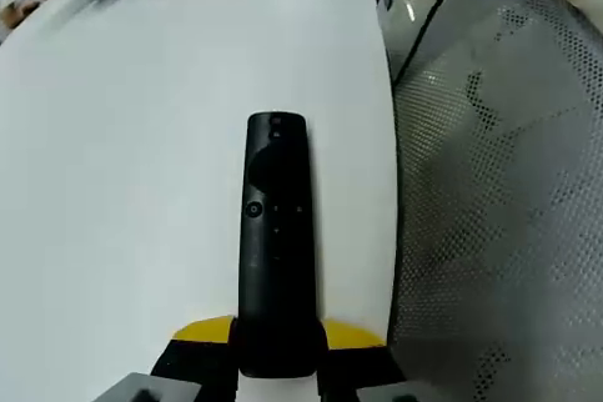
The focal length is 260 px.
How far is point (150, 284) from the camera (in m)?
0.13
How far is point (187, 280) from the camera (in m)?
0.14
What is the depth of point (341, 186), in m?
0.16
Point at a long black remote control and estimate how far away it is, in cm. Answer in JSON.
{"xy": [280, 335], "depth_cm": 10.3}
